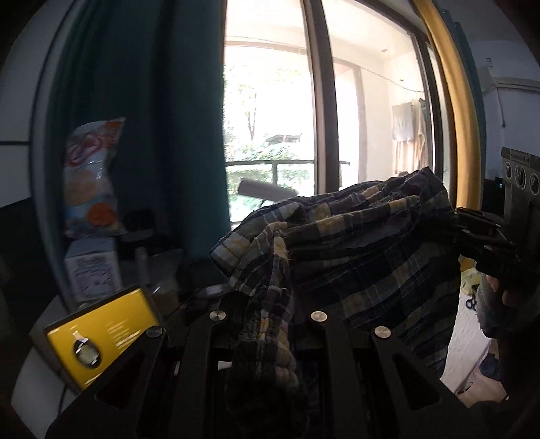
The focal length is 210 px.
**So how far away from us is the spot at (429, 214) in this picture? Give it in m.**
About 0.123 m

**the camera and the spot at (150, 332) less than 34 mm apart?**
No

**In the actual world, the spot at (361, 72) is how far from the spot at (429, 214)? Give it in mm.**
About 2642 mm

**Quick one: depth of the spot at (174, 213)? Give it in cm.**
About 45.4 cm

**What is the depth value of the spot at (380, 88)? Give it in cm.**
About 164.7 cm

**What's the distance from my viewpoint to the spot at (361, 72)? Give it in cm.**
About 178.2 cm

